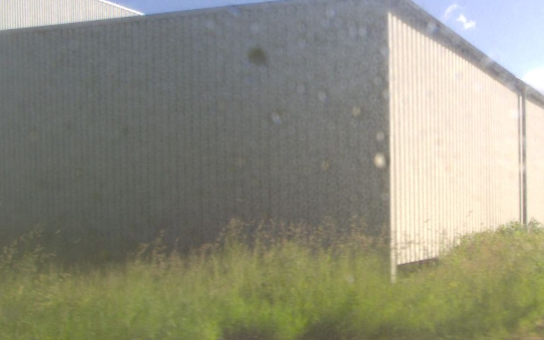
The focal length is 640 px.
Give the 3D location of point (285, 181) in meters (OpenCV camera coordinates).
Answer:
(0.24, 0.17, 10.25)

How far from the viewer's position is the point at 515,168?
14795 millimetres

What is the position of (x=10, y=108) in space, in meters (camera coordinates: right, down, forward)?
(-5.65, -1.26, 14.57)

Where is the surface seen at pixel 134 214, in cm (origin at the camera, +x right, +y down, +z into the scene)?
(-255, 81, 1219)

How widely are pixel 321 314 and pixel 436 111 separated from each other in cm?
544

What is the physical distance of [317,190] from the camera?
32.6 ft

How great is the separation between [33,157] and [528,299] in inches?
417

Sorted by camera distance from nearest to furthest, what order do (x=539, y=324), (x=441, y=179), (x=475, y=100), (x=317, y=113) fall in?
(x=539, y=324) → (x=317, y=113) → (x=441, y=179) → (x=475, y=100)

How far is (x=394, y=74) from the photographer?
9.40 meters

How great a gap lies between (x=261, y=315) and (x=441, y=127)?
5.95 metres

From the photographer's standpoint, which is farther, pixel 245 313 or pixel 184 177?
pixel 184 177

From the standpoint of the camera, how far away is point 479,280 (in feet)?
28.4

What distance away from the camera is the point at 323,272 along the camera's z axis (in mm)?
6949

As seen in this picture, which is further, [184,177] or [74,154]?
[74,154]

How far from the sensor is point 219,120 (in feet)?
36.3

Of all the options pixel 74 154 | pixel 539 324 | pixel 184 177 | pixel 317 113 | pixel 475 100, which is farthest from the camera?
pixel 74 154

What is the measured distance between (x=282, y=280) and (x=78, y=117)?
7810 millimetres

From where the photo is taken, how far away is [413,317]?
251 inches

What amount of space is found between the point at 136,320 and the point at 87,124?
27.4 ft

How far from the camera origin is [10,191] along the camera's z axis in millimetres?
14492

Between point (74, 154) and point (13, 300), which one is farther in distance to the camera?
point (74, 154)

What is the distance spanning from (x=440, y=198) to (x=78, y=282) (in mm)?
6212

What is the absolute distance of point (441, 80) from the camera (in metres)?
10.9
